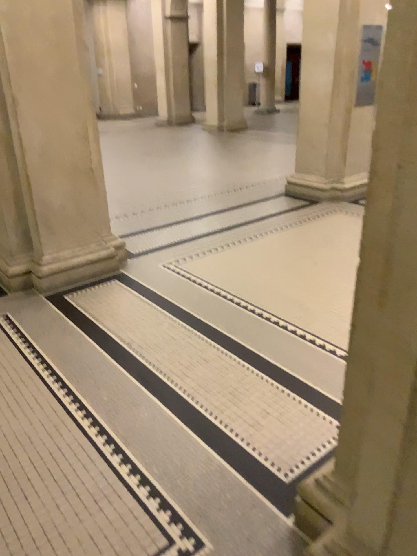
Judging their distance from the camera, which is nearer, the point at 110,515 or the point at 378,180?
the point at 378,180

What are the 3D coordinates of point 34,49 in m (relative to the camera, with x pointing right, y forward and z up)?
(-1.24, 3.29, 1.59)

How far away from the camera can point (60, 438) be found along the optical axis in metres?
2.26

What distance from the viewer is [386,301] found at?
1.09m

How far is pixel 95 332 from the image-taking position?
317 cm

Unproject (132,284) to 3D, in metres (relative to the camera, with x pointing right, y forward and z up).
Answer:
(-0.64, 3.88, -0.11)

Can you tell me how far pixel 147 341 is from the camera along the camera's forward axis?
121 inches

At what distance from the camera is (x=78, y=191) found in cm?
382

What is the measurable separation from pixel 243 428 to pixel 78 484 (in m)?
0.81

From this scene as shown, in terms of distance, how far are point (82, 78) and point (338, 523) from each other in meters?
3.46

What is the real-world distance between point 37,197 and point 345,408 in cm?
295

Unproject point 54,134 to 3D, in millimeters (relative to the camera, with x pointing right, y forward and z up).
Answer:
(-1187, 3551, 1063)

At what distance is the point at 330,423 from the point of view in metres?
2.32

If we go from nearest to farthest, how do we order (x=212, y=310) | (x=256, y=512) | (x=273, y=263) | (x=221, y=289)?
(x=256, y=512), (x=212, y=310), (x=221, y=289), (x=273, y=263)

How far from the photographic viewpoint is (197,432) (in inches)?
89.7

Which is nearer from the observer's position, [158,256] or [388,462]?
[388,462]

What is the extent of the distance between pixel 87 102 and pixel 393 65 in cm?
316

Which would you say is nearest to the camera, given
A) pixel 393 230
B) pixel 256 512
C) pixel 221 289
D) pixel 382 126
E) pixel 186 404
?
pixel 393 230

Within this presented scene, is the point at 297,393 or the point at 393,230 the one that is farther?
the point at 297,393

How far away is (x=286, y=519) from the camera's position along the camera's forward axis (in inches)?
71.9

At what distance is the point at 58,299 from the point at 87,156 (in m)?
1.21

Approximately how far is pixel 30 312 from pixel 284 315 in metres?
1.92

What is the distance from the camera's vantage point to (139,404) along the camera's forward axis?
2490 mm
